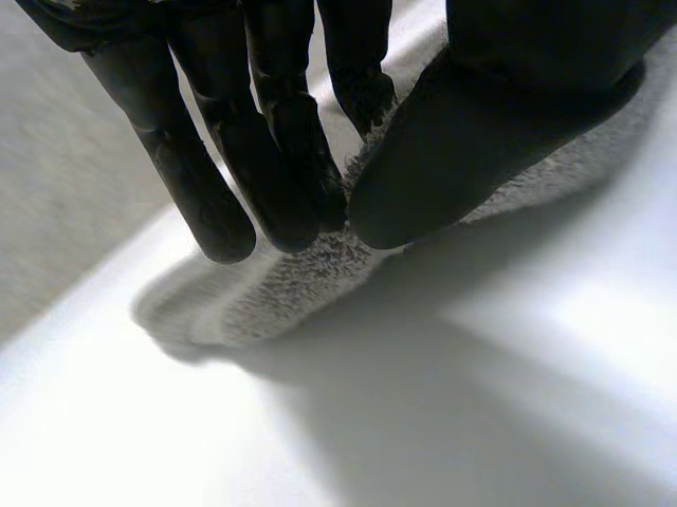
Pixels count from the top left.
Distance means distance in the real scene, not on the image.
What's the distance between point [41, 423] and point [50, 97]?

About 42.9 cm, straight-line.

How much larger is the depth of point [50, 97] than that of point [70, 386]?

Looks like 14.2 cm.

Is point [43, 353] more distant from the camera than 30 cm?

yes

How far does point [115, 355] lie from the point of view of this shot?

42.5 cm, roughly.

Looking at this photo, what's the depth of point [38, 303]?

About 60.0 cm from the camera.

